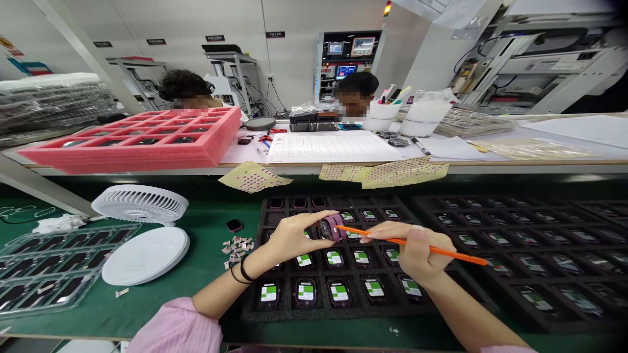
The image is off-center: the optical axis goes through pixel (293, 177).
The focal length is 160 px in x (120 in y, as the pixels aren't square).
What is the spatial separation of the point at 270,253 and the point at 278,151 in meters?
0.282

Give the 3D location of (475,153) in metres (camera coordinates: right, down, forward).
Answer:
(0.422, -0.073, 0.362)

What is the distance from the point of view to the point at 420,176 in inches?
14.75

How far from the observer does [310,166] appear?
354 millimetres

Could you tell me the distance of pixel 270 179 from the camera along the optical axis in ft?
1.310

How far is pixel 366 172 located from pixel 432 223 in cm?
28.3

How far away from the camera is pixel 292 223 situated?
0.760 feet

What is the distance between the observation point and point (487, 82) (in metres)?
0.932

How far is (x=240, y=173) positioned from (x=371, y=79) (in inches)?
34.93

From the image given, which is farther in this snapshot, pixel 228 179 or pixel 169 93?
pixel 169 93

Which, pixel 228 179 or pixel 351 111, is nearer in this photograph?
pixel 228 179

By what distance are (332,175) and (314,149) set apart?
0.313ft

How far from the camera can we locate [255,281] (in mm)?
312

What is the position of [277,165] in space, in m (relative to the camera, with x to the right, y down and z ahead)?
(-0.038, -0.037, 0.348)

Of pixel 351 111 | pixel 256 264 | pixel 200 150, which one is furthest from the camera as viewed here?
pixel 351 111

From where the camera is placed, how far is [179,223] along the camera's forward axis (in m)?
0.478

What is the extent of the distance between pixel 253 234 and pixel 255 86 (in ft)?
10.617

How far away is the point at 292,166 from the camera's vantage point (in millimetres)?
352

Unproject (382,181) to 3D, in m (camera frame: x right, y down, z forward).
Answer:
(0.224, 0.014, 0.396)

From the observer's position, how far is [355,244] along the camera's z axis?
1.232ft

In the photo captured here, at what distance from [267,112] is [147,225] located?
2948mm

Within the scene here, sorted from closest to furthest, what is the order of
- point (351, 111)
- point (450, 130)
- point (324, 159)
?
point (324, 159), point (450, 130), point (351, 111)

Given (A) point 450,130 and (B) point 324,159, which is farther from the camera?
(A) point 450,130
